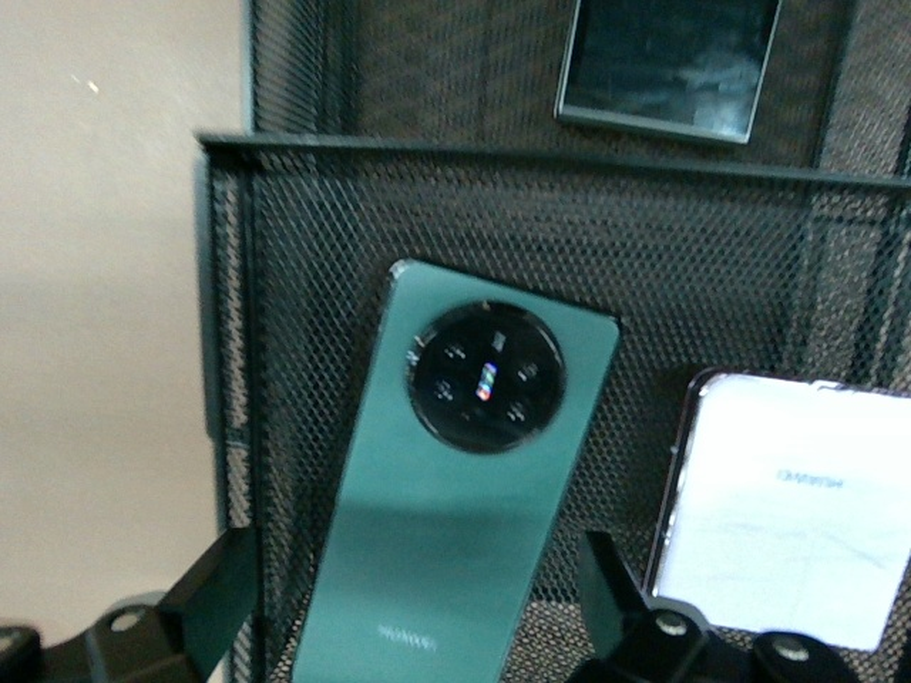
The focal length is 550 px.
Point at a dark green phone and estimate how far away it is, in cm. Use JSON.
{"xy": [457, 512], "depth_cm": 17.9}
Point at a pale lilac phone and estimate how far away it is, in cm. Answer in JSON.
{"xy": [793, 501], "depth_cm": 16.8}
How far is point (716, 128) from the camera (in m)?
0.202
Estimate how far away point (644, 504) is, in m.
0.226
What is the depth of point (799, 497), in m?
0.168
